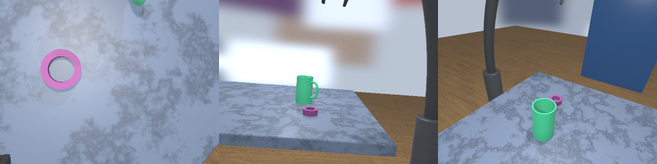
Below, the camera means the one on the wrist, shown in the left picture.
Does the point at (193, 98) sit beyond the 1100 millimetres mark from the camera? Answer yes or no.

No.

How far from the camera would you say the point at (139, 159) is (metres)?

Maybe 0.457 metres.

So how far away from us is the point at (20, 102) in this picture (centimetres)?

Depth: 44.2 centimetres.

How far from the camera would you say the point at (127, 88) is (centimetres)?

Close to 45.3 centimetres.

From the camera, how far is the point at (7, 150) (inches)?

Looks like 17.4 inches.

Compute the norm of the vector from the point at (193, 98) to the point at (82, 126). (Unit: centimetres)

roughly 15.1 centimetres

